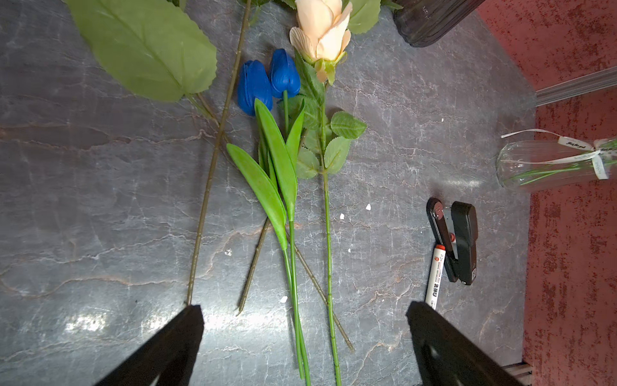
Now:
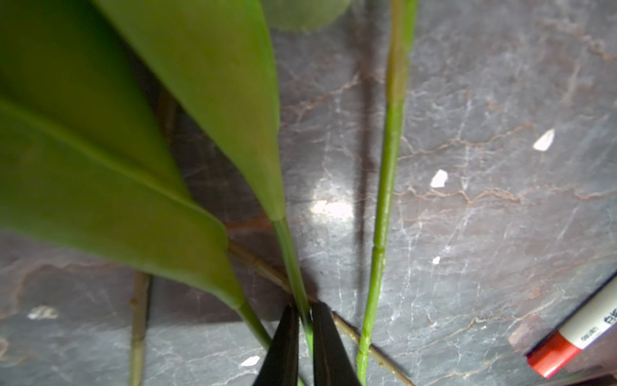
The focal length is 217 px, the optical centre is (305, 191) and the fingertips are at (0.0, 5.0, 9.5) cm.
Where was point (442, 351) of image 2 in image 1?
[368, 316]
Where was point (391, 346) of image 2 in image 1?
[342, 304]
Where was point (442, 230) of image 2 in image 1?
[348, 236]
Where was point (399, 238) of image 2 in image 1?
[334, 237]
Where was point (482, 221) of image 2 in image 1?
[360, 234]
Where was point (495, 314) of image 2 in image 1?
[384, 290]
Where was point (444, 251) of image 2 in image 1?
[351, 246]
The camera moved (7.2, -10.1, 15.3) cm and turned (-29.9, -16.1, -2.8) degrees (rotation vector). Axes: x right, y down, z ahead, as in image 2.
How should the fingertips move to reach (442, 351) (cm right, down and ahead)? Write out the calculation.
Match in image 1: (368, 316)
Lens distortion: small
Without the rotation = (368, 316) rotated by (29.9, 16.1, 2.8) degrees = (424, 201)
Shift in y = 201 − 351 = -150 px
Pixels from centre = 201 − 191 = 10 px
Depth = (focal length × move down − pixels from centre × move ahead) / shift = (217 × (-10.1) − 10 × 15.3) / (-150) = (-2191.7 − 153) / (-150) = -2344.7 / (-150) = 15.6 cm
Right of the camera ≈ 9.9 cm
Down from the camera ≈ 10.8 cm
Offset = (right, down, depth) − fingertips = (9.9, 10.8, 15.6) − (0.0, 5.0, 9.5) = (9.9, 5.8, 6.1) cm
Between the fingers? no
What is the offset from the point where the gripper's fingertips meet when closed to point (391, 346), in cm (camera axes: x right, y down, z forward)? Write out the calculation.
Match in image 1: (342, 304)
Lens distortion: small
Without the rotation = (342, 304) rotated by (29.9, 16.1, 2.8) degrees = (399, 188)
Shift in y = 188 − 346 = -158 px
Pixels from centre = 188 − 191 = -3 px
Depth = (focal length × move down − pixels from centre × move ahead) / shift = (217 × (-10.1) − (-3) × 15.3) / (-158) = (-2191.7 − (-45.9)) / (-158) = -2145.8 / (-158) = 13.6 cm
Right of the camera ≈ 5.3 cm
Down from the camera ≈ 9.2 cm
Offset = (right, down, depth) − fingertips = (5.3, 9.2, 13.6) − (0.0, 5.0, 9.5) = (5.3, 4.2, 4.1) cm
Between the fingers? no
